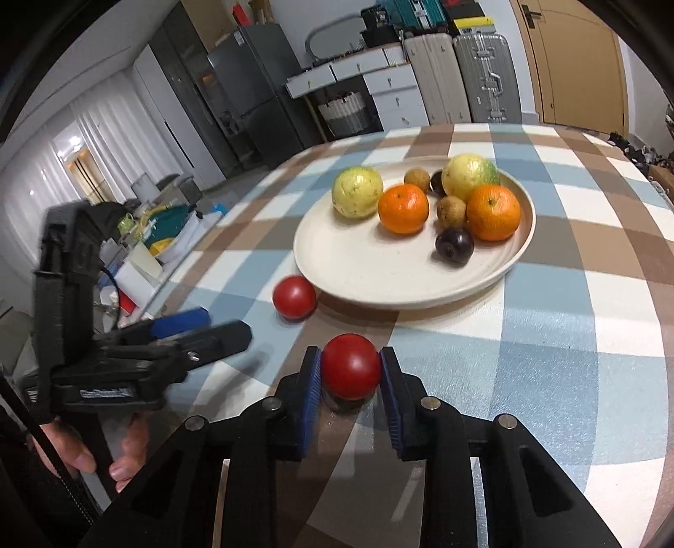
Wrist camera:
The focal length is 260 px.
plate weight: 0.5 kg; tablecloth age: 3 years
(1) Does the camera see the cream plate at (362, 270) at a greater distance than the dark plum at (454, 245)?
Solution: Yes
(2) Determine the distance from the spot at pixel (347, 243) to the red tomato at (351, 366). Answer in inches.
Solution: Approximately 5.5in
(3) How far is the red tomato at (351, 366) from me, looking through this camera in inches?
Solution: Approximately 4.3in
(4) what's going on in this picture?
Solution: a gripper is at a small round red item on a checkered tablecloth, with a plate of mixed fruit behind it and luggage in the background.
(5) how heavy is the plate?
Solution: 0.5 kg
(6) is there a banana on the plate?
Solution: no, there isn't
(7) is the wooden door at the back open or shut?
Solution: the wooden door is shut.
